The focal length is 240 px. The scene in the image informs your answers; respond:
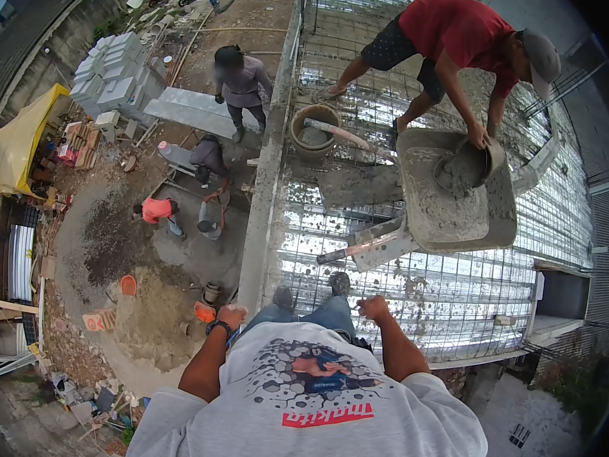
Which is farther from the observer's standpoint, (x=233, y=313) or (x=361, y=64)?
(x=361, y=64)

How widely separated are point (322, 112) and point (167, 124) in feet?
17.496

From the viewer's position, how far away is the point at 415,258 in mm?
1483

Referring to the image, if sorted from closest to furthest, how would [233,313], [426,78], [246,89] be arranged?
[233,313] → [426,78] → [246,89]

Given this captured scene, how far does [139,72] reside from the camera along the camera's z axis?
3768 millimetres

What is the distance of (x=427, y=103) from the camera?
115.9 centimetres

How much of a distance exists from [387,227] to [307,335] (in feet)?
3.818

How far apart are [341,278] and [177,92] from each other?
12.112 feet

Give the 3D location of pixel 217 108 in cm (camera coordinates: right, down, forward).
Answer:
(-116.2, -165.7, 288.7)

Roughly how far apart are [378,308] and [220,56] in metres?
1.983

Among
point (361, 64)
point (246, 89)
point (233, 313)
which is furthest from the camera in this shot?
point (246, 89)

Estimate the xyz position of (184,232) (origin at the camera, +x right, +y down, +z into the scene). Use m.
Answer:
(-2.203, 0.063, 4.102)

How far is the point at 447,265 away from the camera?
1.476 m

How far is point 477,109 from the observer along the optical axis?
1663mm

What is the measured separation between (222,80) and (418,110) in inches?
67.86

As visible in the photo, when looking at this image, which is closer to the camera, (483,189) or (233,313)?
(233,313)

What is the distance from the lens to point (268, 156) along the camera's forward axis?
6.067 ft

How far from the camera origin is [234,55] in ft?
4.865

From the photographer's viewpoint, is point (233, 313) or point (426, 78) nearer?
point (233, 313)

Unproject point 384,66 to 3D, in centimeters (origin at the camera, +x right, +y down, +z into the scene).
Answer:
(48.6, -94.0, 113.1)

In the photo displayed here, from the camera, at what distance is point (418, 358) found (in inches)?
16.72

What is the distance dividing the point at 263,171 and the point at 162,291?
348.6cm

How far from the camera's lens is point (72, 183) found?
414.4 cm
